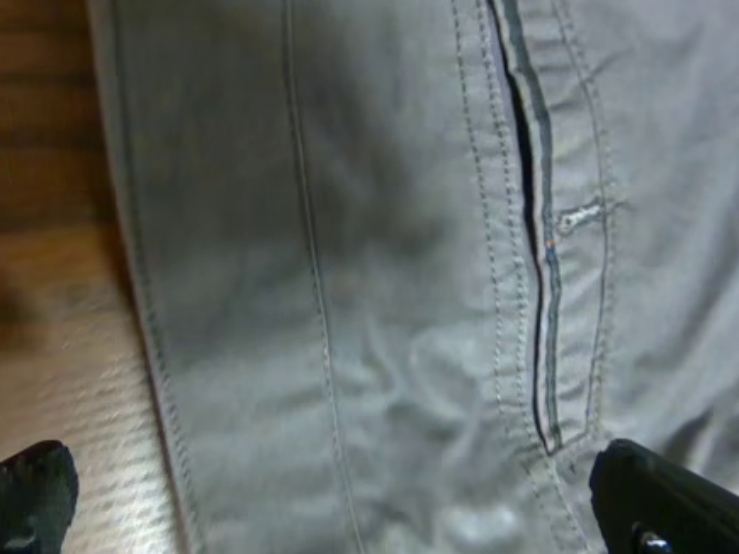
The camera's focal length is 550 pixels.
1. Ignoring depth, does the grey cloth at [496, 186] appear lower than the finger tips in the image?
No.
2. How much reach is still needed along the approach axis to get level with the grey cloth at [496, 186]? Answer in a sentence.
In the gripper's forward direction, the gap from the tips to the grey cloth at [496, 186] measures 7.6 centimeters.
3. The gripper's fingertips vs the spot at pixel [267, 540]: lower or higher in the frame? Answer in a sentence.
The gripper's fingertips are higher in the frame.
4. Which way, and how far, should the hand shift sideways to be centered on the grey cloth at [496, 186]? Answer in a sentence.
The horizontal offset in the image from the tool tip to the grey cloth at [496, 186] is 4.4 centimeters to the right.
